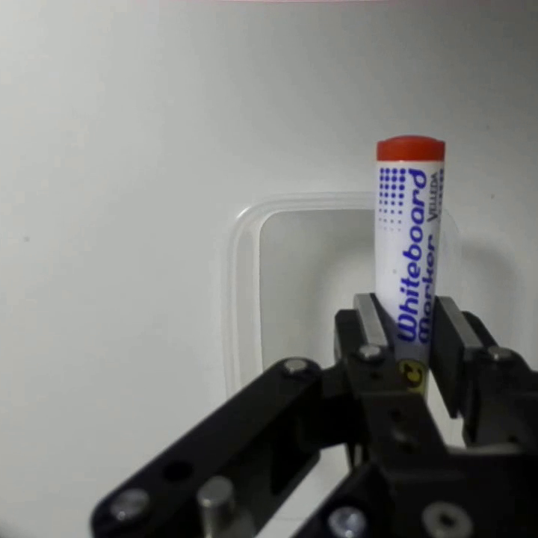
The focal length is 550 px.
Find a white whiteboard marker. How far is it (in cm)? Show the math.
Pixel: (407, 246)
Edges: (404, 359), (411, 135)
Span in the image = sqrt((411 - 404)^2 + (359 - 135)^2) = 224 px
Physical span ≈ 6.6 cm
Distance = focal length * physical span / span in the image = 550 * 6.6 / 224 = 16.2 cm
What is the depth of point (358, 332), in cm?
15.1
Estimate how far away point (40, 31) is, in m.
0.266
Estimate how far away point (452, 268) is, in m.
0.309
